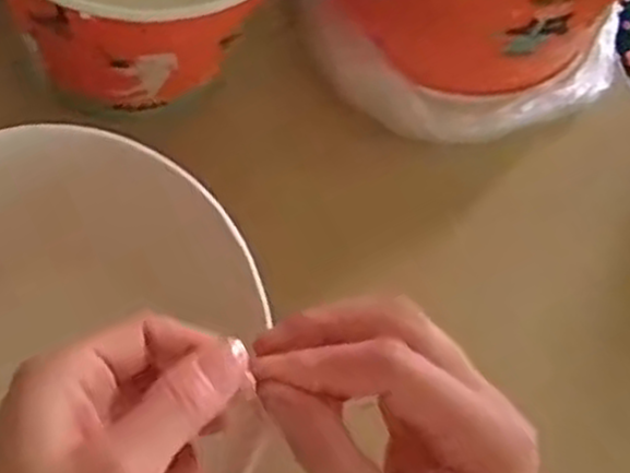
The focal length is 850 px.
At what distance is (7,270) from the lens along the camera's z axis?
38.1 centimetres

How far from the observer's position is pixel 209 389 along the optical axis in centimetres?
25.6

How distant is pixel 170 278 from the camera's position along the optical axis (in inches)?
17.42

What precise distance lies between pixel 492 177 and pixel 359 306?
238 mm

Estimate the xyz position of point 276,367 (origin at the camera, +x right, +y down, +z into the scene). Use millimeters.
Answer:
(-13, 41, 282)

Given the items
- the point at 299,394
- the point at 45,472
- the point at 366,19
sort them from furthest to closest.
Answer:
the point at 366,19, the point at 299,394, the point at 45,472

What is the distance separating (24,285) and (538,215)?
0.285m

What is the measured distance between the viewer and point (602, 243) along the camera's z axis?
20.35 inches

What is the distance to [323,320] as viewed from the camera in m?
0.294

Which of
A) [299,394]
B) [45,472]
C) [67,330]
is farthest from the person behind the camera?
[67,330]

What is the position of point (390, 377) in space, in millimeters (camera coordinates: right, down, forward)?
(21, 42, 280)

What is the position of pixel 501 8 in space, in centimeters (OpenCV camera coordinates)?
(9.0, -11.5, 45.2)

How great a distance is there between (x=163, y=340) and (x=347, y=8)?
277mm

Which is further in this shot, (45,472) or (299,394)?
(299,394)

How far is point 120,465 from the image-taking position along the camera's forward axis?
0.769 ft

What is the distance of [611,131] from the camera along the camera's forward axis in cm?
54.1

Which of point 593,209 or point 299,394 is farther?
point 593,209

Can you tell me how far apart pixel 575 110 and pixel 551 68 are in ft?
0.144

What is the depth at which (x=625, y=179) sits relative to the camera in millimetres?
531

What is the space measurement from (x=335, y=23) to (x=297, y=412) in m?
0.280

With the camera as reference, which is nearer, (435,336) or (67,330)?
(435,336)

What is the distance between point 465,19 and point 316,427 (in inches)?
10.31

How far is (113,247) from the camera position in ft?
1.373
